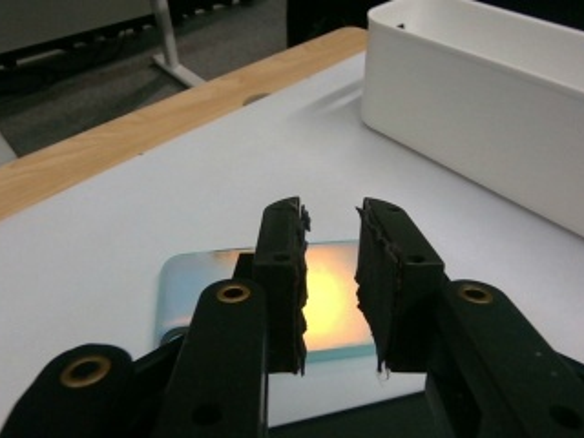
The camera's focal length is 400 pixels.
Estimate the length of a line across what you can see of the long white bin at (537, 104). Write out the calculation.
True size ≈ 13.2 cm
Edges: (510, 197), (557, 26)
Size in pixels = sqrt((557 - 510)^2 + (197 - 26)^2) = 177 px
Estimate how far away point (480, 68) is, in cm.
25.4
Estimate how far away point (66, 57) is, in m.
1.832
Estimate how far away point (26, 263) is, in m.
0.248
